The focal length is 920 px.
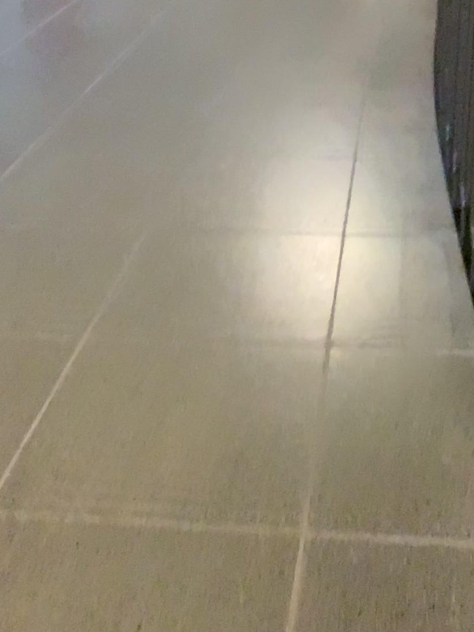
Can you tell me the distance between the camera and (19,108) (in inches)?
171

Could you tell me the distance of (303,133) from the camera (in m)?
3.84

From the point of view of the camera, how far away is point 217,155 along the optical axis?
12.1ft

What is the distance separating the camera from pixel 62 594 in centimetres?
185

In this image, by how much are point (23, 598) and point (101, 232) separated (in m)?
1.56

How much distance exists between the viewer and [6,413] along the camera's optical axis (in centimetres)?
234

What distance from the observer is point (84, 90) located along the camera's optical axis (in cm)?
450

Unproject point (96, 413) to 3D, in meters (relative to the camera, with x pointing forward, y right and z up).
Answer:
(2.32, -0.35, -0.24)

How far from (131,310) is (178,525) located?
0.89m

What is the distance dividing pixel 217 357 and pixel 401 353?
495 mm

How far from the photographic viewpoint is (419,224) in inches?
121

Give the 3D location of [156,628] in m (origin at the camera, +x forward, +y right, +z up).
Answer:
(1.76, -0.15, -0.57)

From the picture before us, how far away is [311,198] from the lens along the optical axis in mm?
3297

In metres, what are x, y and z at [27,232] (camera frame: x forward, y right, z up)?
(3.20, -0.72, 0.29)

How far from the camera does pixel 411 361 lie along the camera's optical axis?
2.42 metres

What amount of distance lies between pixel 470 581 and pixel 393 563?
15 cm

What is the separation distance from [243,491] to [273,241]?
1.17 metres
